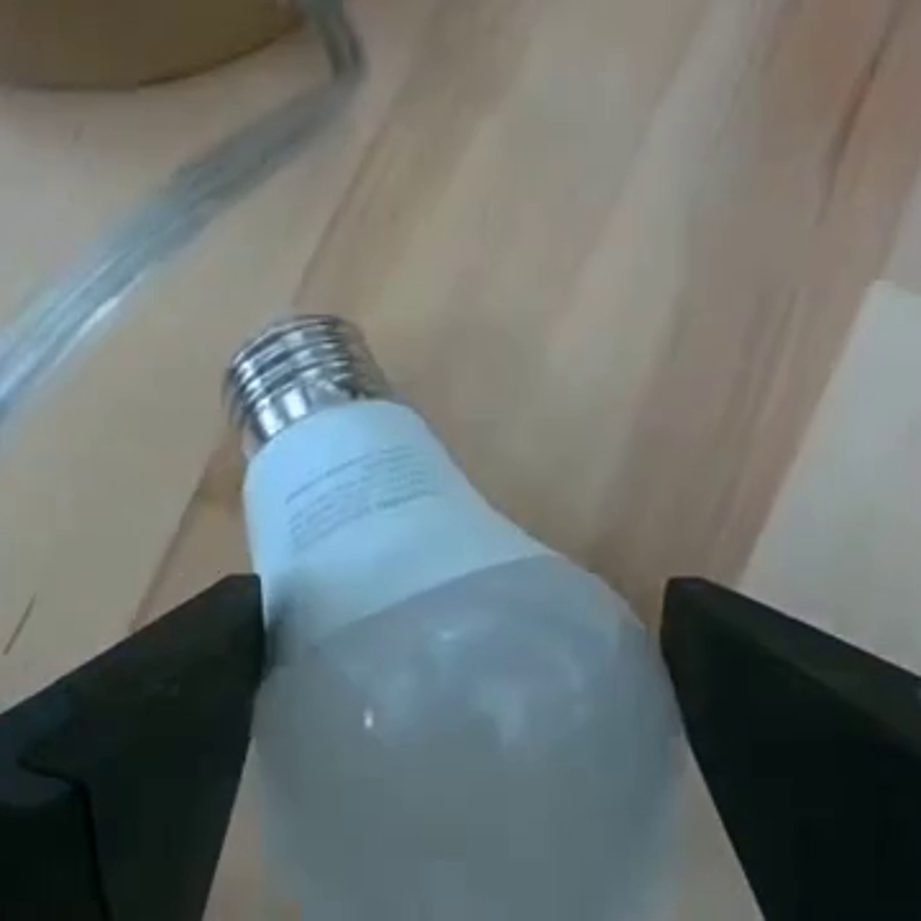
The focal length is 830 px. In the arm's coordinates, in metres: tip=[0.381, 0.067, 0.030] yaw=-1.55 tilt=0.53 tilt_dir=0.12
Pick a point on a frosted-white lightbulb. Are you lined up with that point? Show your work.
Frosted-white lightbulb: at (446, 679)
Going straight down, the gripper lands at: (467, 613)
Offset right in the image ≈ -0.003 m
Offset up in the image ≈ -0.007 m
Image right, in the arm's axes = (cos(yaw), sin(yaw)) = (cos(-1.55), sin(-1.55)) = (0.021, -1.000)
Image up, in the arm's axes = (-sin(yaw), cos(yaw)) = (1.000, 0.021)
Move = offset right × image right + offset up × image up = -0.003 × (0.021, -1.000) + (-0.007) × (1.000, 0.021) = (-0.007, 0.003) m
Goal = tip + move = (0.381, 0.067) + (-0.007, 0.003) = (0.374, 0.070) m
Length of the move = √((-0.007)² + 0.003²) = 0.008 m
Lined up (within 0.02 m)? 0.008 < 0.02, so yes
